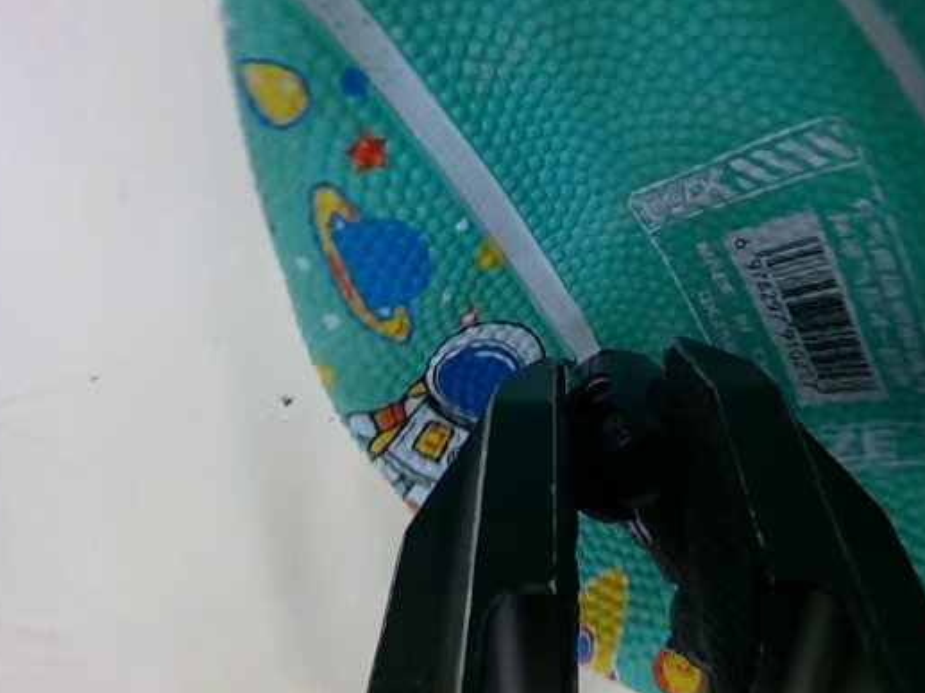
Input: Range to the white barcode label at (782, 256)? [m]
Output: It's about 0.087 m away.
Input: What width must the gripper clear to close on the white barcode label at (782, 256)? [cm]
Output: It measures about 1.1 cm.
